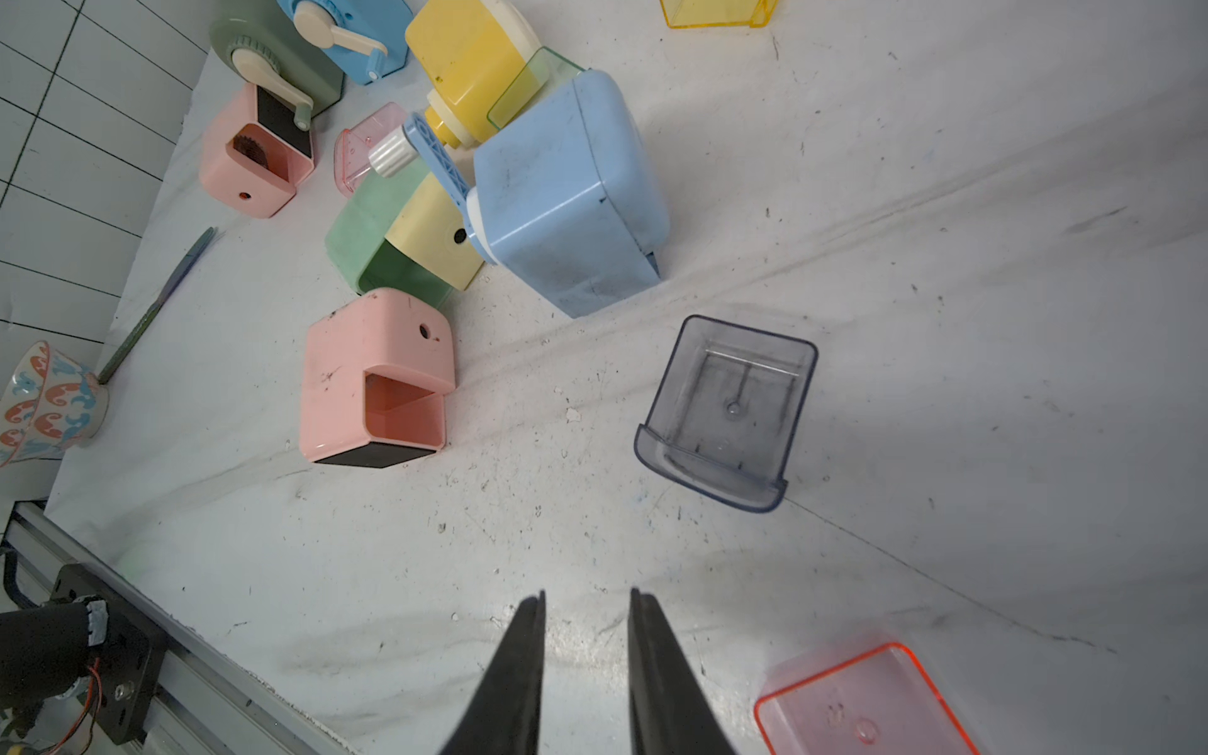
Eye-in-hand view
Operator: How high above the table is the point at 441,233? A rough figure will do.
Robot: Its height is 4 centimetres.
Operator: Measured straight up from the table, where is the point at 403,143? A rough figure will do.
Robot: Its height is 10 centimetres.
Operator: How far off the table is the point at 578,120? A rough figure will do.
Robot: Its height is 8 centimetres.
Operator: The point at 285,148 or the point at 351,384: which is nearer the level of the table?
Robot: It's the point at 285,148.
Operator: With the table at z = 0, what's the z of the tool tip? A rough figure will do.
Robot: The drop is 9 centimetres.
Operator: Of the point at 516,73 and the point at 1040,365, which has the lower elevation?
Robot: It's the point at 1040,365.
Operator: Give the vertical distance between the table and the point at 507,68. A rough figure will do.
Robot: Its height is 3 centimetres.
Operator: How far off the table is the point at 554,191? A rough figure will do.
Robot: Its height is 8 centimetres.
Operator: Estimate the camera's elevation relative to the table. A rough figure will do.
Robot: It's 19 centimetres up.
